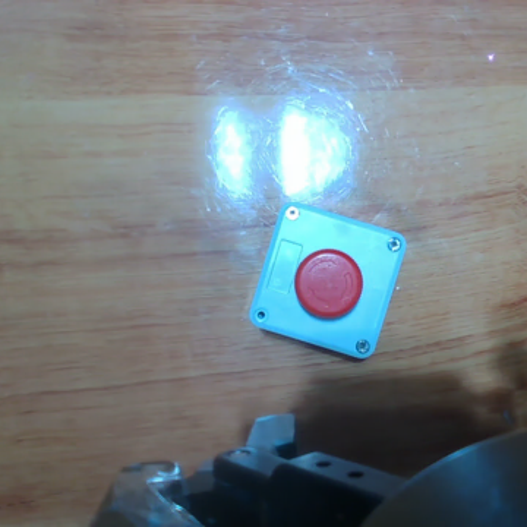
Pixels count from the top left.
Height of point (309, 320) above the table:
7.3 centimeters
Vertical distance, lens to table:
42.8 centimeters
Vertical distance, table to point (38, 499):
0.0 centimeters
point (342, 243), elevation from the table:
7.0 centimeters
